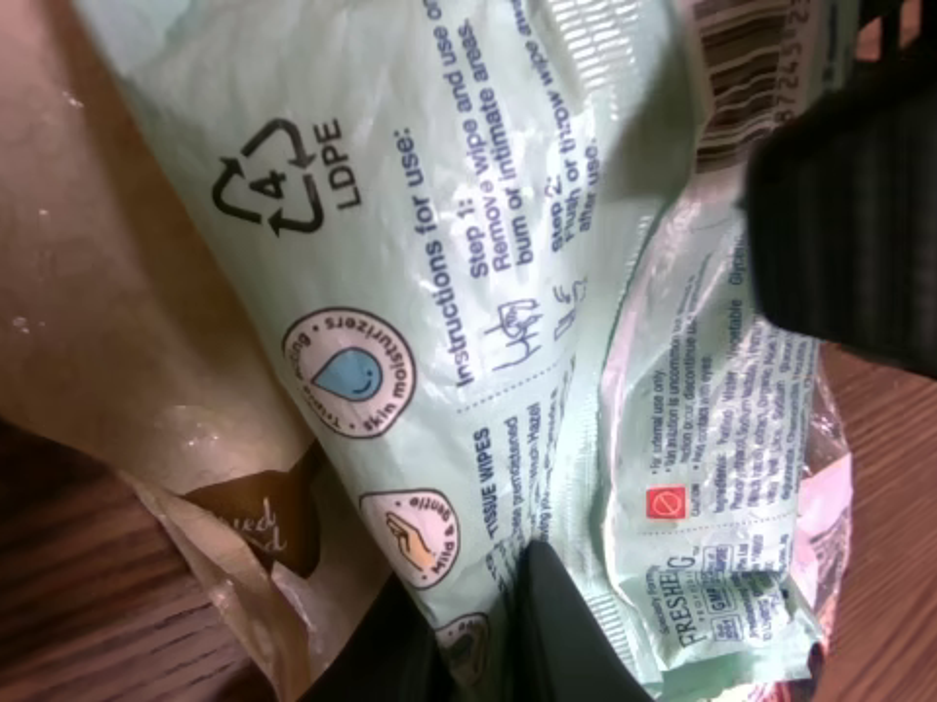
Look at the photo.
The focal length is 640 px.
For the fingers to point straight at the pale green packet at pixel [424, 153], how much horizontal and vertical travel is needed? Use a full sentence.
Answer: Centering the claw on the pale green packet at pixel [424, 153] means moving it 0.4 centimeters to the left and 6.2 centimeters up.
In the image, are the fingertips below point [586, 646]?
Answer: No.
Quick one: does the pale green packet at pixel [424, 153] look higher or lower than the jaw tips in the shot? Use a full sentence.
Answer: In the shot, the pale green packet at pixel [424, 153] appears higher than the jaw tips.
